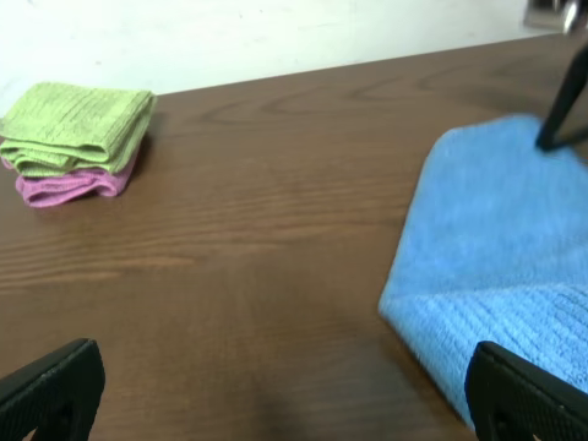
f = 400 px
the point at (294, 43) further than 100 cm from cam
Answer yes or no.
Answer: No.
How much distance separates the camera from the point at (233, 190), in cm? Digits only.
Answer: 39.2
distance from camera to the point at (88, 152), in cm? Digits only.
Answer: 37.3
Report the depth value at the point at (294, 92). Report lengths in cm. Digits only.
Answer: 54.8
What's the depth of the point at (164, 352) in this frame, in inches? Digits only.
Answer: 10.4
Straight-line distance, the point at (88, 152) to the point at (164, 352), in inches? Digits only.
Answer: 8.6
